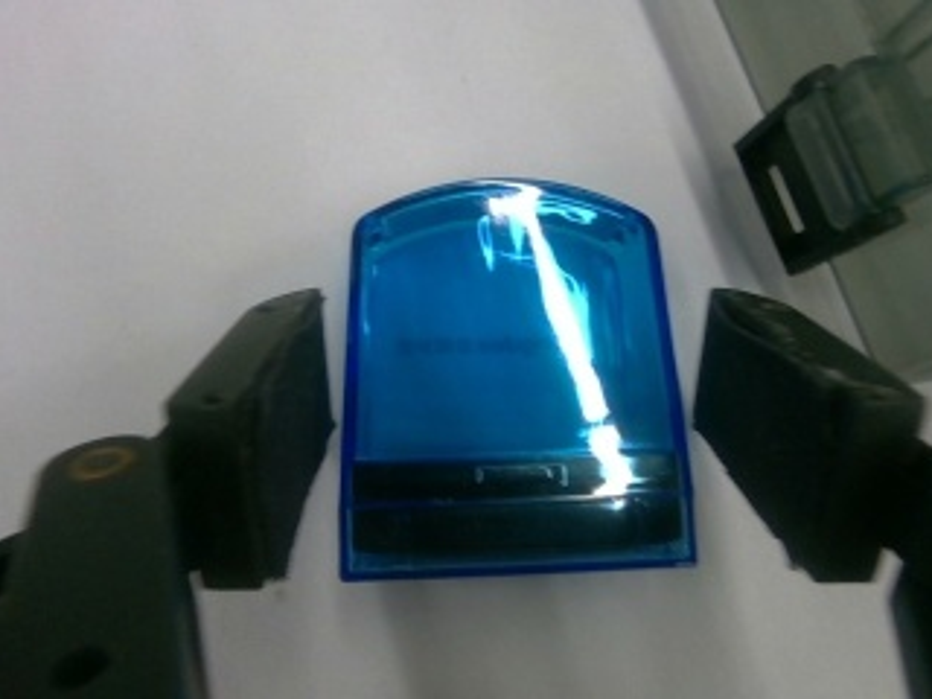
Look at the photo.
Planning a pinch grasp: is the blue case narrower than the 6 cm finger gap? yes
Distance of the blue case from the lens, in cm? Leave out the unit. 9.3
